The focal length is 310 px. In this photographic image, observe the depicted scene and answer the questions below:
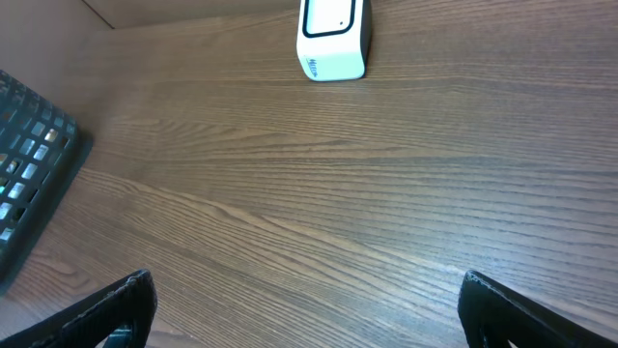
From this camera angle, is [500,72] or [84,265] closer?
[500,72]

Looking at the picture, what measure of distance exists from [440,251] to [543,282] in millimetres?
84

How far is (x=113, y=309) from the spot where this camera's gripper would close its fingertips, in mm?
50

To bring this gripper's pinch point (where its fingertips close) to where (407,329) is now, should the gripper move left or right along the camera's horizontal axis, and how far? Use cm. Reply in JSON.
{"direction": "right", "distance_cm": 9.4}

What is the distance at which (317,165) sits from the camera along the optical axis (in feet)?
1.326

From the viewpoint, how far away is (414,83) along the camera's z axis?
0.399 m

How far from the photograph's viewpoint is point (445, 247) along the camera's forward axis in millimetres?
307

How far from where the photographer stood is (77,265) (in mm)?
501

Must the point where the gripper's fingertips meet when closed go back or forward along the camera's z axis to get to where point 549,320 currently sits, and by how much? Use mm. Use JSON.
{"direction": "back", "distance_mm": 31}

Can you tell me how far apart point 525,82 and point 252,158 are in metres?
0.347

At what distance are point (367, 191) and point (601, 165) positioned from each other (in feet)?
0.711

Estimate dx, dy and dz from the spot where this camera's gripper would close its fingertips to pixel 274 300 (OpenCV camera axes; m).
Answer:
(-0.035, 0.109, 0.257)

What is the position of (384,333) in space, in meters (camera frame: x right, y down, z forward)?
(0.075, 0.153, 0.297)

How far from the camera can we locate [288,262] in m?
0.364

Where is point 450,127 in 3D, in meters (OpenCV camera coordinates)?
(0.165, -0.052, 0.356)

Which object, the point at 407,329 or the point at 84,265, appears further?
the point at 84,265

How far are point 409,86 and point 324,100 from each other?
11.6 cm

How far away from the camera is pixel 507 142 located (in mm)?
326

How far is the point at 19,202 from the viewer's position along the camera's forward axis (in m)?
0.532

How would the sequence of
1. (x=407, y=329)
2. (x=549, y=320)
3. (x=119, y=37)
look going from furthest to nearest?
(x=119, y=37) > (x=407, y=329) > (x=549, y=320)

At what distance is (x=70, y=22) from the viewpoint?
858 millimetres

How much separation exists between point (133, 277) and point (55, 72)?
3.471ft

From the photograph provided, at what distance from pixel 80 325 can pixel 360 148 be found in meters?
0.351

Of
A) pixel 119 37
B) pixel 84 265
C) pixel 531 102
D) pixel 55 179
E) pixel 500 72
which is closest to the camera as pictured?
pixel 531 102

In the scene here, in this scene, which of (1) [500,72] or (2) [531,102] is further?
(1) [500,72]

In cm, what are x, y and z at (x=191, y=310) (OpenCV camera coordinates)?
(-14.2, 17.1, 38.7)

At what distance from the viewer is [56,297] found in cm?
49.0
